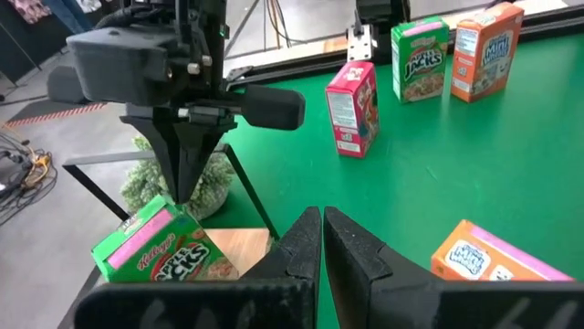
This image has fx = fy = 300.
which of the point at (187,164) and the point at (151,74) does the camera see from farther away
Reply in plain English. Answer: Of the two, the point at (187,164) and the point at (151,74), the farther is the point at (187,164).
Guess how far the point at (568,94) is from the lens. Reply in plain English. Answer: The image puts the point at (568,94) at a depth of 16.9 inches.
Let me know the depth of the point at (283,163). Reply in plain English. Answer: Relative to the camera, the point at (283,163) sits at a depth of 19.2 inches.
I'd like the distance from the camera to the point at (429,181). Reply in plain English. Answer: The point at (429,181) lies at roughly 15.4 inches from the camera.
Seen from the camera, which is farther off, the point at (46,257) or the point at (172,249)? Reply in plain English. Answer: Looking at the point at (46,257) and the point at (172,249), the one further back is the point at (46,257).
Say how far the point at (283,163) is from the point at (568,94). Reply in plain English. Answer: Measured in 3D, the distance from the point at (283,163) to the point at (568,94) is 17.2 inches.
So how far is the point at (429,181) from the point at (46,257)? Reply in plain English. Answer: Straight-line distance, the point at (429,181) to the point at (46,257): 84.6 inches.
